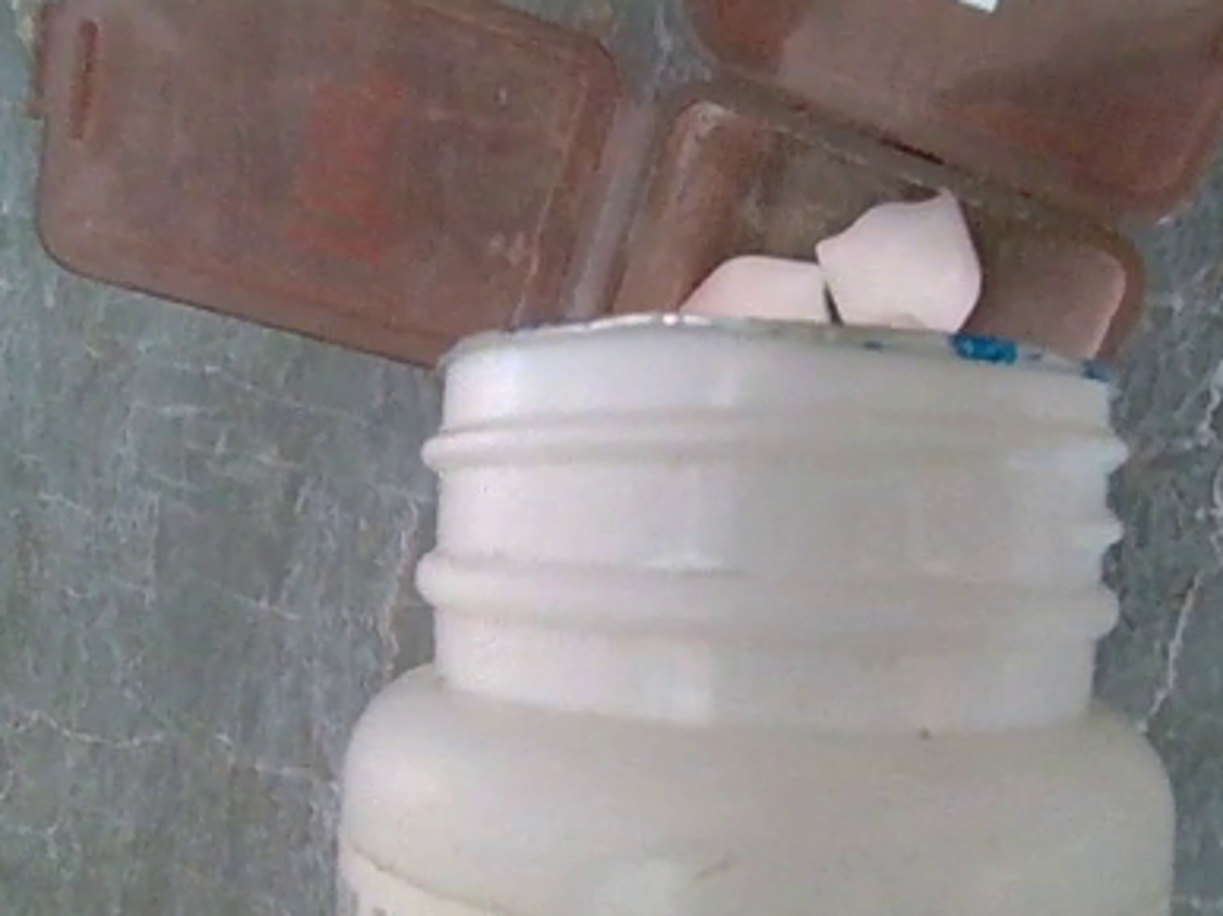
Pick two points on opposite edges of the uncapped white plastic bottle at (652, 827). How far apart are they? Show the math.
True span ≈ 4.3 cm
Edges: (342, 827), (1174, 827)
Span in the image = 1174 - 342 = 832 px
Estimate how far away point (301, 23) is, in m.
0.12
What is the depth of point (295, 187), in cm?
12.8
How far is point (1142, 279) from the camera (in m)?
0.10
